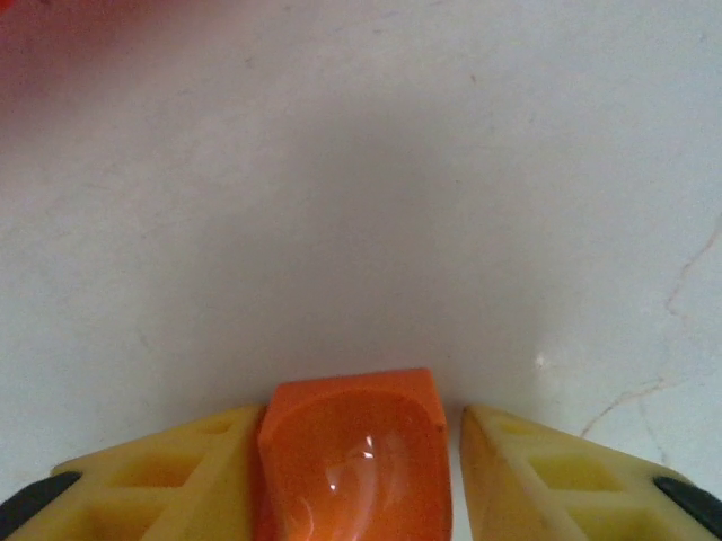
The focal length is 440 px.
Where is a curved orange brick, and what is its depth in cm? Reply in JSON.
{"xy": [355, 451], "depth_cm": 8.0}
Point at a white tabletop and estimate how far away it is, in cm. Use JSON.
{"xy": [361, 169], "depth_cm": 8.1}
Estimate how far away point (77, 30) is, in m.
0.076
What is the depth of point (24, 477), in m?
0.098
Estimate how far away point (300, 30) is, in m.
0.076
